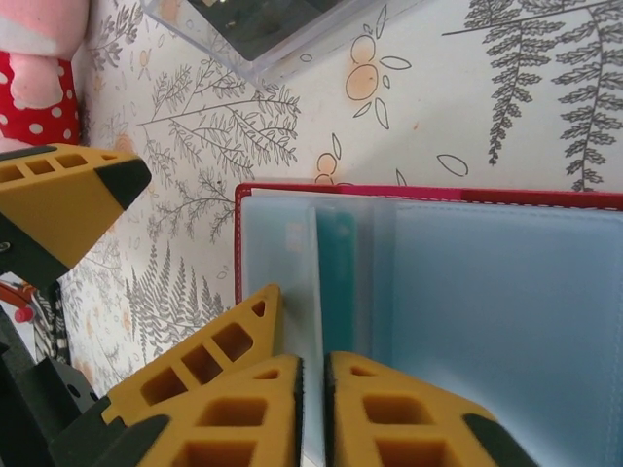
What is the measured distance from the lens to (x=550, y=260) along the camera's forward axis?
8.4 cm

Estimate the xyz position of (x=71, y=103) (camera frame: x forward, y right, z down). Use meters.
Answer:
(0.312, -0.198, -0.106)

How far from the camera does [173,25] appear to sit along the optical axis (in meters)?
0.204

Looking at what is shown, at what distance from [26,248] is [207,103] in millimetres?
103

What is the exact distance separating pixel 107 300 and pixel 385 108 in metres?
0.311

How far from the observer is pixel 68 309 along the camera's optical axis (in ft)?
1.446

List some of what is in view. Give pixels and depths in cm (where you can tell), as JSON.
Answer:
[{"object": "thin clear pocket leaf", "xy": [310, 282]}, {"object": "card holder", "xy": [389, 192], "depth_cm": 11.8}, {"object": "teal credit card", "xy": [337, 272], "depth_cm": 12.5}]

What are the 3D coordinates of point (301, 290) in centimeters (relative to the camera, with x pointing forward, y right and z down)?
(13.6, -0.4, 2.0)

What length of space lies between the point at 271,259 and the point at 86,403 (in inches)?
3.40

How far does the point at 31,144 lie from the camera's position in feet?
0.971

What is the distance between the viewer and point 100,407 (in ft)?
0.313

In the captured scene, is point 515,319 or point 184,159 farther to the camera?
point 184,159

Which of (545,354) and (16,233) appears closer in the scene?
(545,354)

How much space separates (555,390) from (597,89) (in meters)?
0.066

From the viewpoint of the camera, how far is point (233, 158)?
0.177 metres

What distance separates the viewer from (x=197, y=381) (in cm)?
10.4

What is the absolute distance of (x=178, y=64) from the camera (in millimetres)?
204

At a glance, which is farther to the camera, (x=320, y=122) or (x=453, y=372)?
(x=320, y=122)
